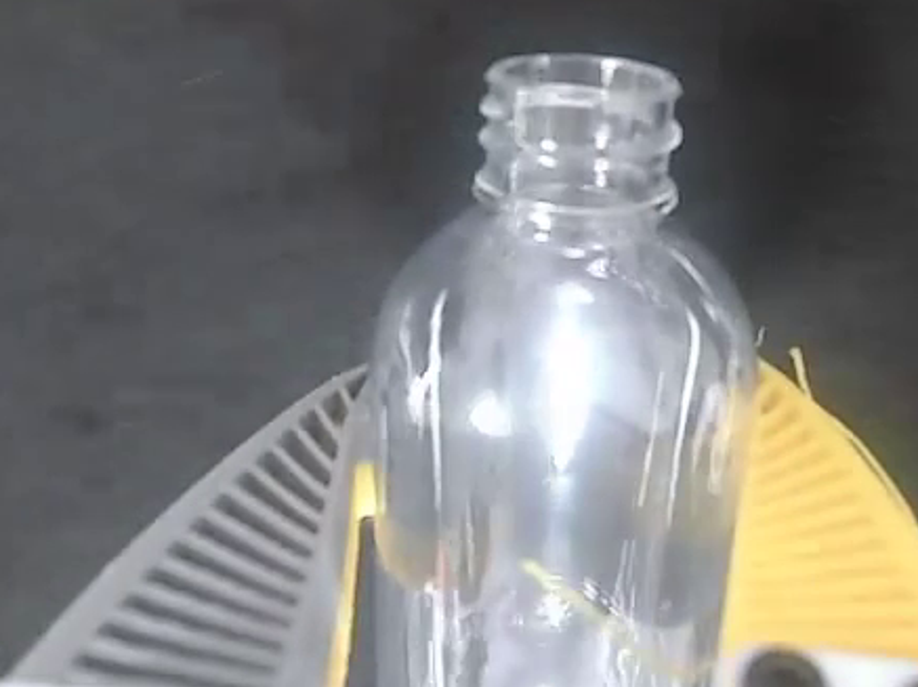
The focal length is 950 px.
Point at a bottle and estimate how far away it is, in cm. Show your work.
Pixel: (608, 459)
Opposite edges: (364, 414), (750, 414)
Size in pixels = 750 - 364 = 386 px
True size ≈ 4.6 cm
Distance from the camera = focal length × true size / size in pixels = 950 × 4.6 / 386 = 11.3 cm
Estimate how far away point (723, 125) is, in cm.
13.5
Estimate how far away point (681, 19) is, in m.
0.131
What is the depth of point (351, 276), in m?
0.149
